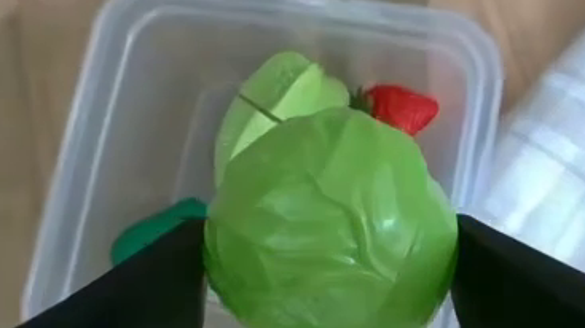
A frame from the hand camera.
Q: lateral offset of the round green cabbage from the end effector's fingertips. Report lengths in centimetres.
0.3cm to the left

